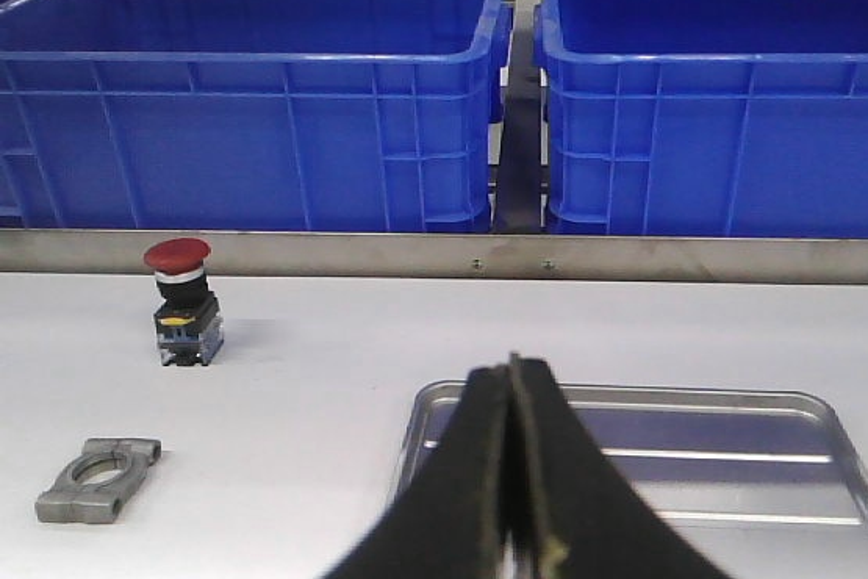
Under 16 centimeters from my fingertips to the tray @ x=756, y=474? No.
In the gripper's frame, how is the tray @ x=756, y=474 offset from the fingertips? Right 12.8 centimeters, then down 19.4 centimeters, then forward 22.7 centimeters.
